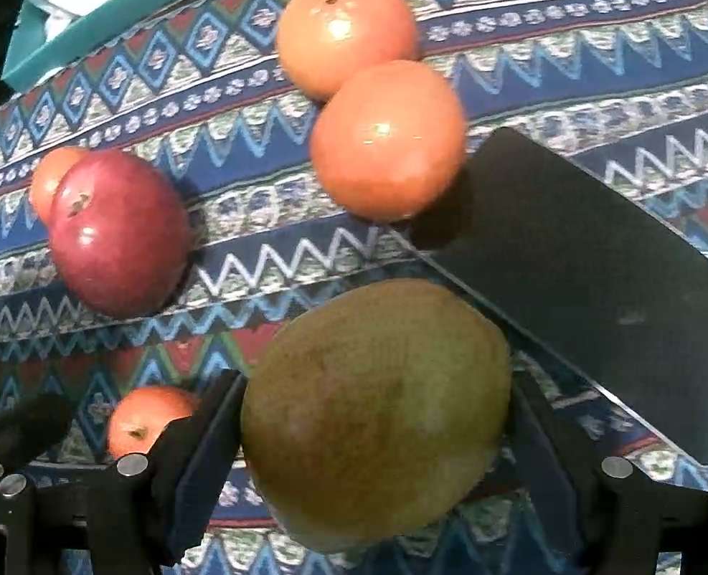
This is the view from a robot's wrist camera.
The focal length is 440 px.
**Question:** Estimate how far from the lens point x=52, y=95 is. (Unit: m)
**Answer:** 0.250 m

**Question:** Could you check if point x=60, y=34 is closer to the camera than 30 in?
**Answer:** yes

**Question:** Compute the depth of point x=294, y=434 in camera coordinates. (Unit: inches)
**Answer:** 3.5 in

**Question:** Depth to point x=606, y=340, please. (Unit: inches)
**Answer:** 5.7 in

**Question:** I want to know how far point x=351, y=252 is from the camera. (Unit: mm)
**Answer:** 191 mm

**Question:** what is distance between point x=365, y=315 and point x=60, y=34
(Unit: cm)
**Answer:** 47.7 cm

